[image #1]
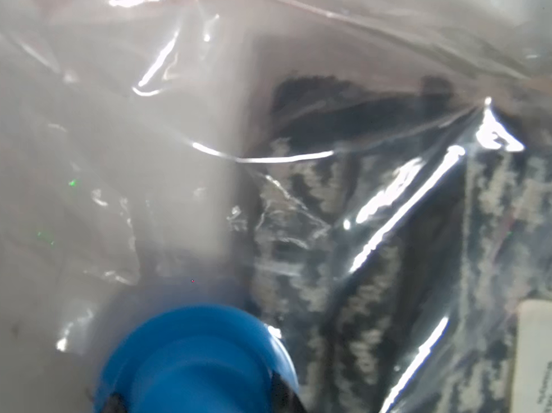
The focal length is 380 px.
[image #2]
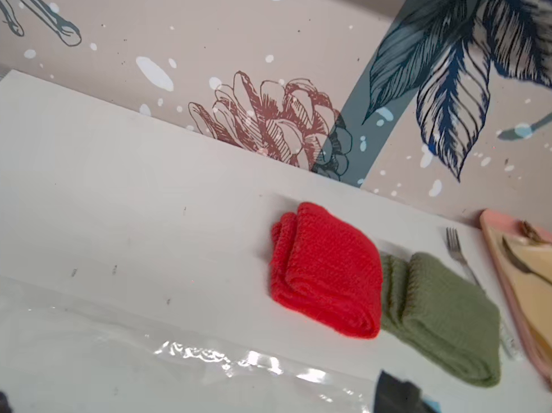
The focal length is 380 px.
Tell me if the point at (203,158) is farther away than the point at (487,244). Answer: No
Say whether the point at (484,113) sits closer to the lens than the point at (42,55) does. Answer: No
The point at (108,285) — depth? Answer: 357 mm
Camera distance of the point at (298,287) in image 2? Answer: 417 mm
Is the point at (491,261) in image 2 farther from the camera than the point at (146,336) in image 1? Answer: Yes
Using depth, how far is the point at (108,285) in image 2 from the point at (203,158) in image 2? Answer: 230 mm
